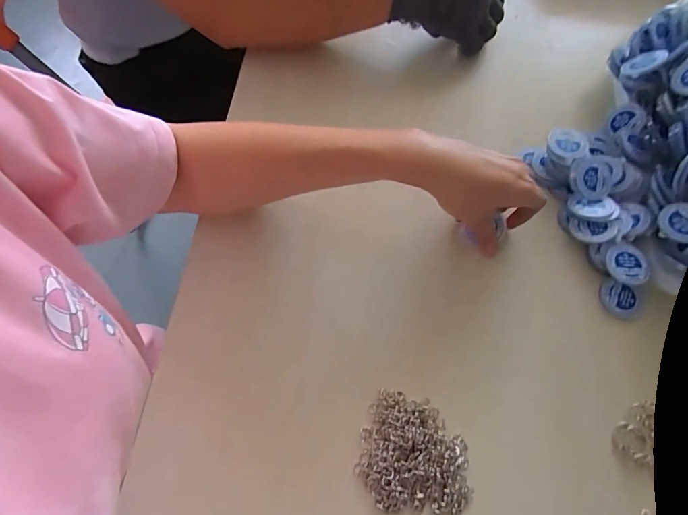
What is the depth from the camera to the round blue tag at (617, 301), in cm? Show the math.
Edges: (598, 298), (641, 298)
Real span across the view: about 3.8 cm
Apparent span = 641 - 598 = 43 px
Focal length: about 390 px
Distance = focal length * real span / apparent span = 390 * 3.8 / 43 = 34.5 cm
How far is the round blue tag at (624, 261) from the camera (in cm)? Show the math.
Edges: (605, 264), (648, 264)
Real span across the view: about 3.8 cm
Apparent span = 648 - 605 = 43 px
Distance = focal length * real span / apparent span = 390 * 3.8 / 43 = 34.5 cm
